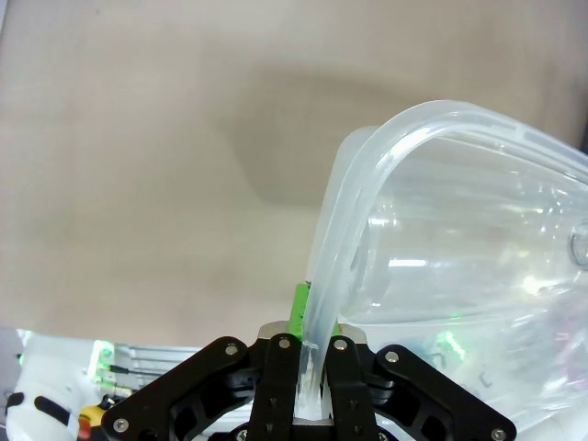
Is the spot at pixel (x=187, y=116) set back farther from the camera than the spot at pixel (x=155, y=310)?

No

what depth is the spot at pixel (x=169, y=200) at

I'd say 26.7cm.

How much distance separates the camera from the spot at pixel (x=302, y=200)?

That's 31.1cm.

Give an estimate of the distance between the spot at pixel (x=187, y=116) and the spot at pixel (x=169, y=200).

Roughly 7.2cm in a straight line.

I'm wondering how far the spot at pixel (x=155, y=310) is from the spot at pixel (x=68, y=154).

Around 16.5cm.

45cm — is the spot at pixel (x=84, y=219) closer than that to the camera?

Yes

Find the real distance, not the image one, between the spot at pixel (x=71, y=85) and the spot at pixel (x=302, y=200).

About 22.7cm.

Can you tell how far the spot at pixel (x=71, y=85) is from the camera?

That's 20.3cm.

